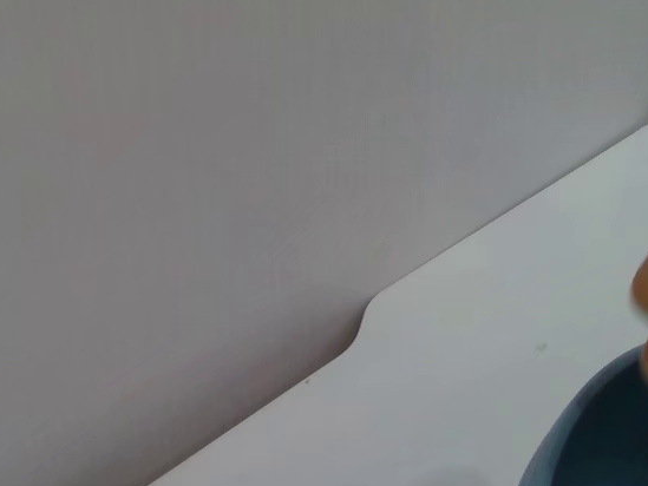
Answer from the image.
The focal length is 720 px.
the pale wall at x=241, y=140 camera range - 32.5 centimeters.
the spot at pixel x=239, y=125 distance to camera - 32.1 centimeters.
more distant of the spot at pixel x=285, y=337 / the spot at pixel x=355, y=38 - The spot at pixel x=285, y=337.
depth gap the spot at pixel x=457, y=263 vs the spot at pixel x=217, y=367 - 10.4 centimeters.
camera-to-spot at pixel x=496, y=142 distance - 48.5 centimeters.
